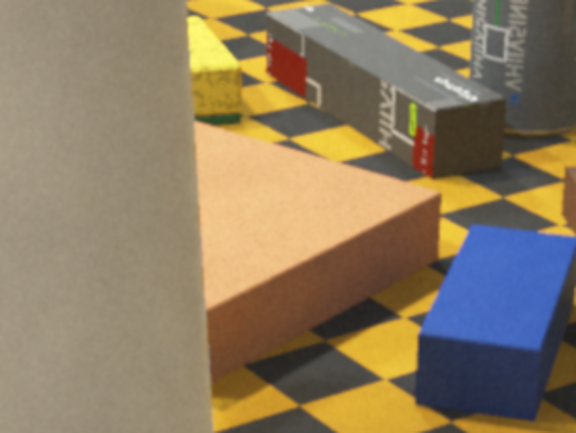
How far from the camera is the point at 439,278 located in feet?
2.971

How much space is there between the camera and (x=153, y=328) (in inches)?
11.13

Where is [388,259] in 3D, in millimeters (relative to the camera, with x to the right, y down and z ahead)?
(46, 20, 889)

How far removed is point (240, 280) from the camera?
0.814 metres

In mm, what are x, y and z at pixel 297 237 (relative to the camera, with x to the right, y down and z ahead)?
(4, 9, 859)

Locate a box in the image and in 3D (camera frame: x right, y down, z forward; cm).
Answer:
(388, 91), at (5.4, -6.7, 104.8)

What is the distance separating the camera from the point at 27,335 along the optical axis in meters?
0.272

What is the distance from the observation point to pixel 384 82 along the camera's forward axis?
1050 mm

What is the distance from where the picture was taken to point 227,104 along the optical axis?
109.1 cm

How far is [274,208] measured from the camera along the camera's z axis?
889mm

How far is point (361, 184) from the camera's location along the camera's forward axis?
91.9 cm
